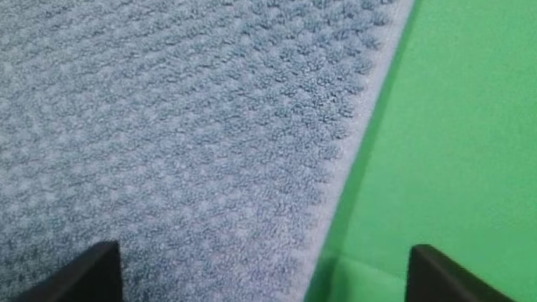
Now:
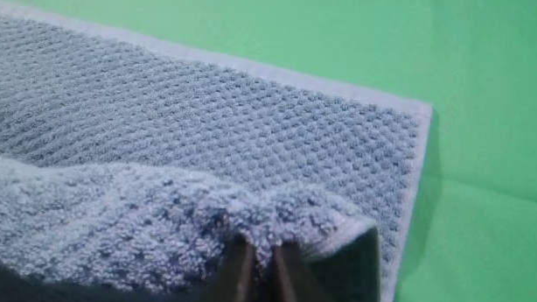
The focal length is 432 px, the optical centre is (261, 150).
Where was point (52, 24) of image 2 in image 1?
out of view
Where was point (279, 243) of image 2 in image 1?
moved
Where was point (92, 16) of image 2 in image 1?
out of view
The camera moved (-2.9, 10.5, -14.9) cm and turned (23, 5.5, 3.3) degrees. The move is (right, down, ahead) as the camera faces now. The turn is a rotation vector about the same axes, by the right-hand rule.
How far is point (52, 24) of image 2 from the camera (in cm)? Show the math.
In image 1: out of view, so can't triangulate
Estimated depth: about 30.6 cm
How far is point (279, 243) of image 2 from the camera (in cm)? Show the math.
In image 1: it moved, so can't triangulate
Estimated depth: about 11.6 cm
